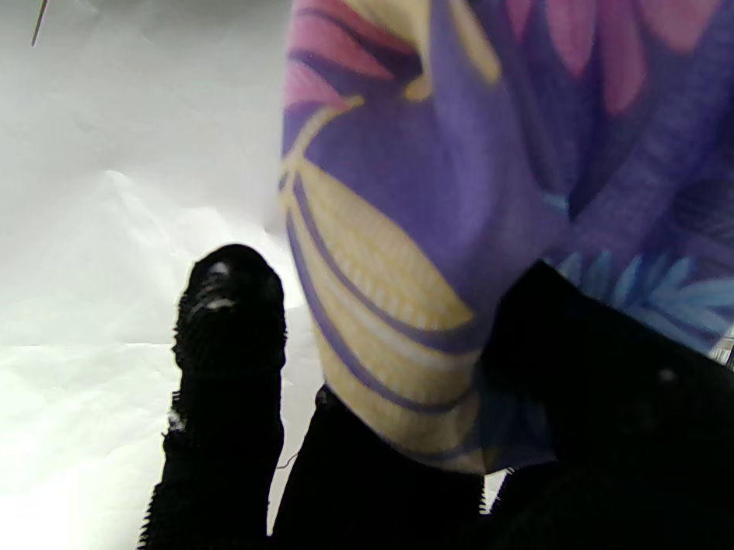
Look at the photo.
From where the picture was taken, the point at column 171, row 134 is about 53.8 cm away.
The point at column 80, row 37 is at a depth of 48.5 cm.
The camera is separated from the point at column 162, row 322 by 61.1 cm.
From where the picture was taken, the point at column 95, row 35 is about 49.1 cm away.
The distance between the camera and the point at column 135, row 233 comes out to 54.9 cm.
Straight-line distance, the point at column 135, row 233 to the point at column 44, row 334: 15.7 cm.
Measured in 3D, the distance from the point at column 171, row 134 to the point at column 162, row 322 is 25.2 cm.
